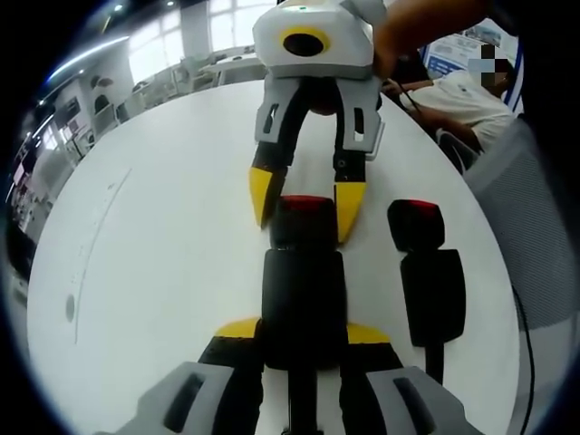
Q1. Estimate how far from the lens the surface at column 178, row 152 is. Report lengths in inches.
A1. 9.6 inches.

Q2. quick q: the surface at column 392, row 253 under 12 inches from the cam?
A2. Yes

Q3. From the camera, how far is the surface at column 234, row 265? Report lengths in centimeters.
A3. Roughly 15.0 centimeters from the viewpoint.

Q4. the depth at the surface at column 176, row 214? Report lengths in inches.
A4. Looks like 7.0 inches.

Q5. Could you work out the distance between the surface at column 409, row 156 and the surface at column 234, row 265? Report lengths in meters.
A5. Best guess: 0.280 meters.

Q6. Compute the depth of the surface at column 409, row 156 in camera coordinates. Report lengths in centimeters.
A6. Somewhere near 24.1 centimeters.

